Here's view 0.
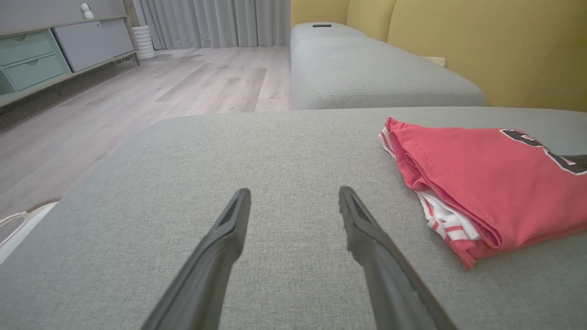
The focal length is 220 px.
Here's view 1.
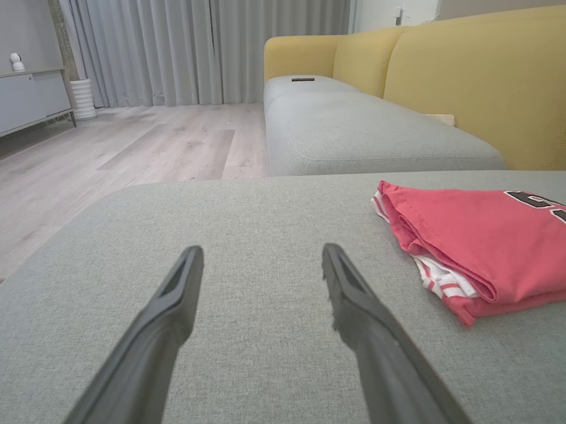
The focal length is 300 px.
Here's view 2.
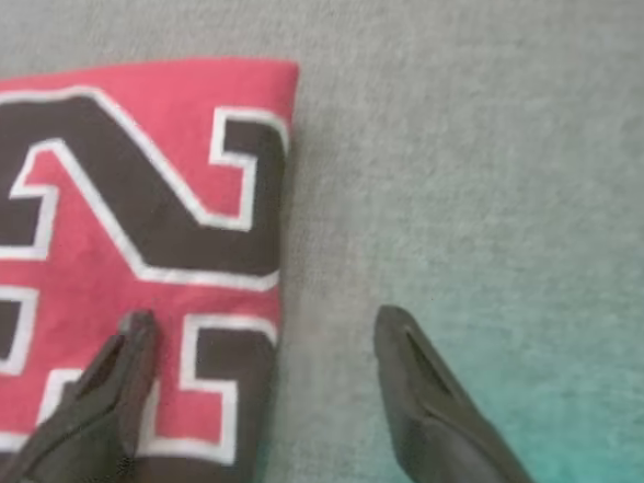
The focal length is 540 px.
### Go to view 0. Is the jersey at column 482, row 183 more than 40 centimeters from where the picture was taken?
nope

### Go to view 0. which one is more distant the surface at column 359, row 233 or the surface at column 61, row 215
the surface at column 61, row 215

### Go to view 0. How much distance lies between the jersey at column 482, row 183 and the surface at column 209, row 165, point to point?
29.9 centimeters

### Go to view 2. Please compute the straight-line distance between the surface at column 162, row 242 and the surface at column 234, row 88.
3.9 centimeters

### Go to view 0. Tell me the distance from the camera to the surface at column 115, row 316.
15.9 centimeters

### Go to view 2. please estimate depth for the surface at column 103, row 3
18.9 centimeters

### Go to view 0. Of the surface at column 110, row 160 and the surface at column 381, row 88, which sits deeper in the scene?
the surface at column 381, row 88

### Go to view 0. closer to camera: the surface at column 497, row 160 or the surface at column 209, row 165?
the surface at column 497, row 160

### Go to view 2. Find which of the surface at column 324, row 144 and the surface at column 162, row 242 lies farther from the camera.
the surface at column 324, row 144

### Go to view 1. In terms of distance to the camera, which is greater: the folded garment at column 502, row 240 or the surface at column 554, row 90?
the surface at column 554, row 90

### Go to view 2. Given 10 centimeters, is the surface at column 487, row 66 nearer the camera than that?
nope

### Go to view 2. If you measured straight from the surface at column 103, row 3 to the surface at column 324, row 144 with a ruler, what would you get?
11.3 centimeters

